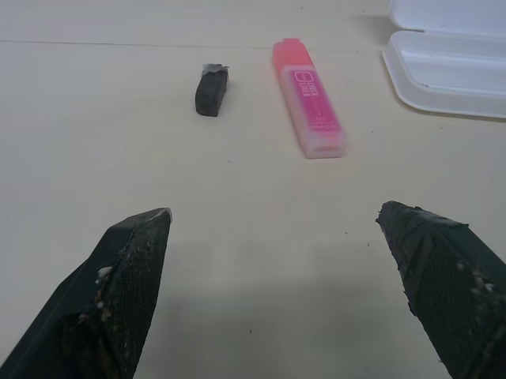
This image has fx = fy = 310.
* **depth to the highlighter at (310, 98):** 19.2 centimetres
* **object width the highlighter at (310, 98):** 2.6 centimetres
